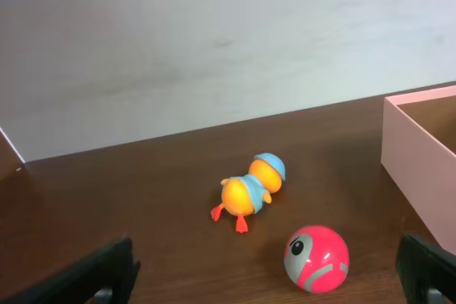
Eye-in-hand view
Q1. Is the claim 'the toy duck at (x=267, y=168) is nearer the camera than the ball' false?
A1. yes

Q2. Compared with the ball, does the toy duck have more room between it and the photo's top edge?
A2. no

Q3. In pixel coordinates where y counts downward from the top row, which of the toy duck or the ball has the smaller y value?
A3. the toy duck

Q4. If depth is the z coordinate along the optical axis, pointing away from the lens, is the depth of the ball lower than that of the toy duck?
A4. yes

